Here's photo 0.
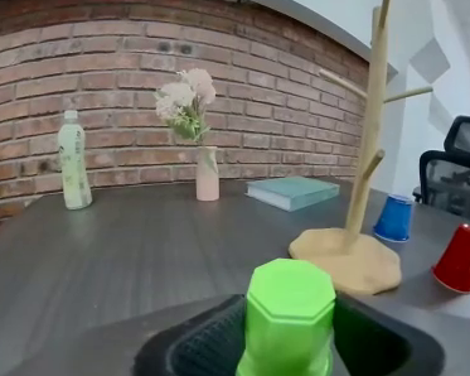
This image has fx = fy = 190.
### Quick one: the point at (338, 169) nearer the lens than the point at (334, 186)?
nope

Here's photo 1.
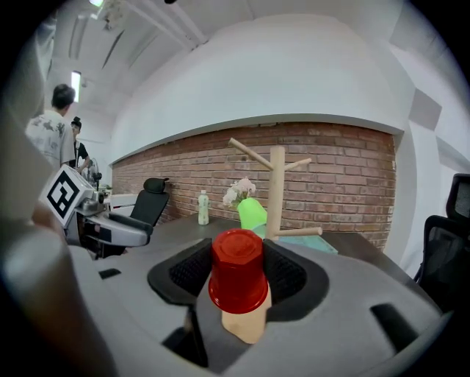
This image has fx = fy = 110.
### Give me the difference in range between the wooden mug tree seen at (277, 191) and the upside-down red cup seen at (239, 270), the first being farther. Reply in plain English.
Close to 6.9 centimeters.

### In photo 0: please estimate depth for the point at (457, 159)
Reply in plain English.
Depth: 38.9 centimeters.

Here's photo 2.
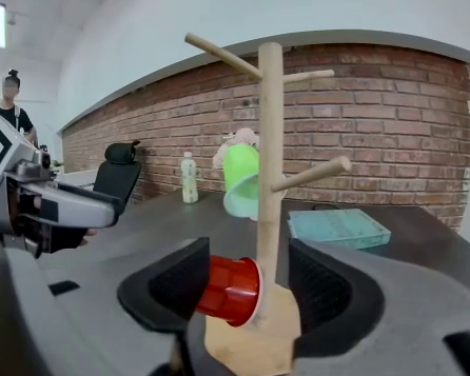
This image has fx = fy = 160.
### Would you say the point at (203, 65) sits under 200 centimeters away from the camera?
yep

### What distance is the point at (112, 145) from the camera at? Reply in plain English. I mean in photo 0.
I'd estimate 58.5 centimeters.

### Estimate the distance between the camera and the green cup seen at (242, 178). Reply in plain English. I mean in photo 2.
Maybe 15.6 centimeters.

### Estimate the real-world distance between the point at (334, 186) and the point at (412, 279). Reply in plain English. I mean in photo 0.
Somewhere around 40.0 centimeters.

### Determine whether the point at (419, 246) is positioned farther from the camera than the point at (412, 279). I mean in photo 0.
yep

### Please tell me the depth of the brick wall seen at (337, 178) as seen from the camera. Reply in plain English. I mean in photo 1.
Looks like 52.9 centimeters.

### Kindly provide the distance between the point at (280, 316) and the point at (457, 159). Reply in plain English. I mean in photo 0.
Looks like 85.5 centimeters.

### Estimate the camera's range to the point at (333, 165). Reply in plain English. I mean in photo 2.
7.2 centimeters or so.

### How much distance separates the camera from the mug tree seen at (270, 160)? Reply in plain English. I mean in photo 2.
It's 12.7 centimeters away.

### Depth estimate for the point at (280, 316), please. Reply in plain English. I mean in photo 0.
It's roughly 7.2 centimeters from the lens.

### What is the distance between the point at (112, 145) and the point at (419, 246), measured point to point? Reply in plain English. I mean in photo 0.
Estimated: 83.9 centimeters.

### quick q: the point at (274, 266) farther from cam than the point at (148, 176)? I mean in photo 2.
nope

